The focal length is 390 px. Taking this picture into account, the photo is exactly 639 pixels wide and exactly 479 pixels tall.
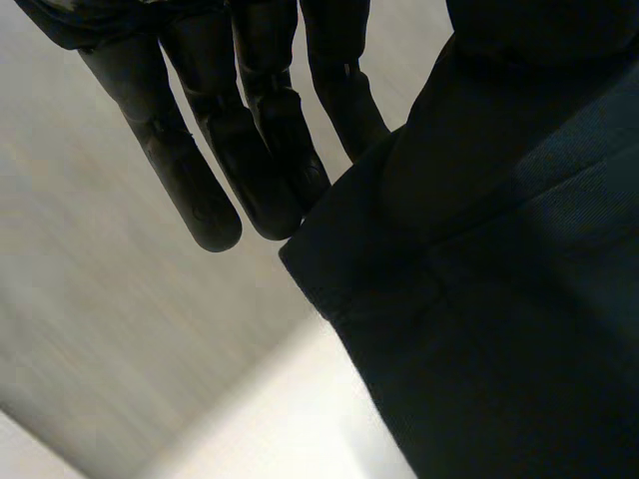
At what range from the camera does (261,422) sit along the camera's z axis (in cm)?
54.5

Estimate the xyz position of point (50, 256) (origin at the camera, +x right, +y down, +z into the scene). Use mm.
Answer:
(-388, 20, 558)

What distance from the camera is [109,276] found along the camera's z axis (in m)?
0.578

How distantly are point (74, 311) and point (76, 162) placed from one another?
0.715 ft

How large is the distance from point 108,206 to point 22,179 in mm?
116

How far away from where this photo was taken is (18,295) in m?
0.552

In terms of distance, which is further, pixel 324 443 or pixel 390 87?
pixel 390 87

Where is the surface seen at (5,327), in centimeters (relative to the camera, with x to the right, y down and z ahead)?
(-44.6, 12.1, 55.0)

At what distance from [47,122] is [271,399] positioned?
51.1 cm

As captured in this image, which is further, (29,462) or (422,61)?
(422,61)

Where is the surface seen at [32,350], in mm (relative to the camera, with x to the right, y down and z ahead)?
(-415, 156, 559)

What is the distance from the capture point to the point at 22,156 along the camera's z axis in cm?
54.4

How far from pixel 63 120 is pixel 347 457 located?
586mm

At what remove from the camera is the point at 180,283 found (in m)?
0.601

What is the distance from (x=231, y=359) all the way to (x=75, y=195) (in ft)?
1.108

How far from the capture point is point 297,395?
0.536 m

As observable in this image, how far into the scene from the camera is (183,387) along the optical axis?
0.609m

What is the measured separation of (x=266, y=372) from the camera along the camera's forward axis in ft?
2.088

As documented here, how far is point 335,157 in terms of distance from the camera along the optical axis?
0.649m

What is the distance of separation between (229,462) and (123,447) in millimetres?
197

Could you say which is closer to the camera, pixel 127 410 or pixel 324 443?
pixel 324 443
